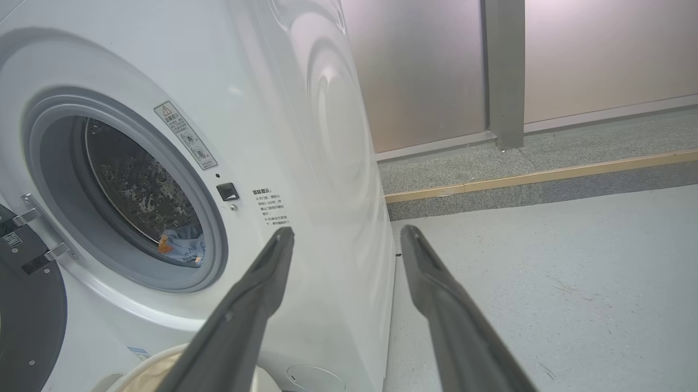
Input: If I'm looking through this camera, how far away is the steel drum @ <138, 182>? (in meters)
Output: 0.543
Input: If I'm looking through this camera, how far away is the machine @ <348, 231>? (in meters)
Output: 0.435
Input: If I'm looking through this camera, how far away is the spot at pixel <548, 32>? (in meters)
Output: 0.936
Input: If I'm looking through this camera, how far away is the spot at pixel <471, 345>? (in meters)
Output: 0.063
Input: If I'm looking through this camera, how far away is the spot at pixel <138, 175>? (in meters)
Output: 0.541
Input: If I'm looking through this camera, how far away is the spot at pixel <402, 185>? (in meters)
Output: 1.038
